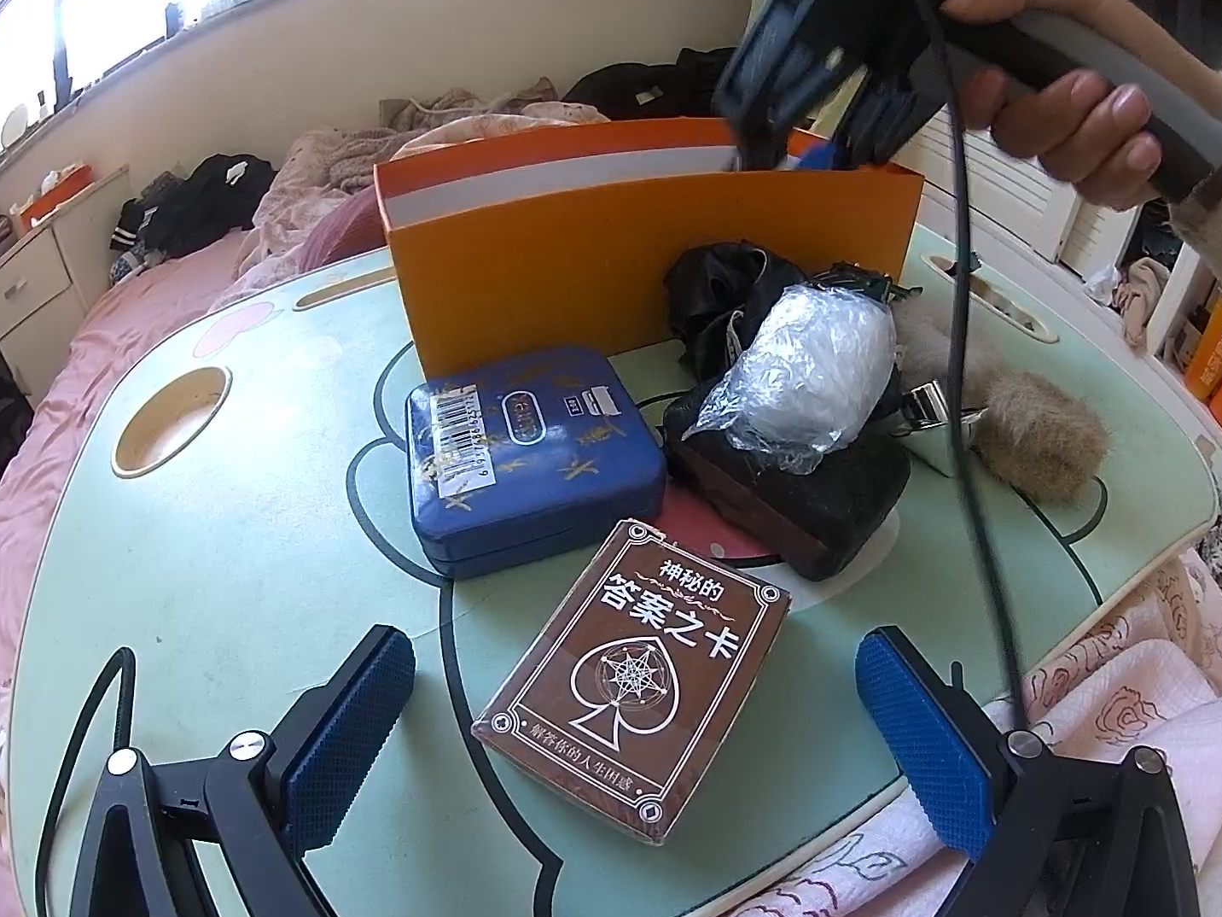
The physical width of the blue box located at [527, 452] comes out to 66mm.
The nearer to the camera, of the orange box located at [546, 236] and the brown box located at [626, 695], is the brown box.
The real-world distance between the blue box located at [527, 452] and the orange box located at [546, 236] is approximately 71mm.
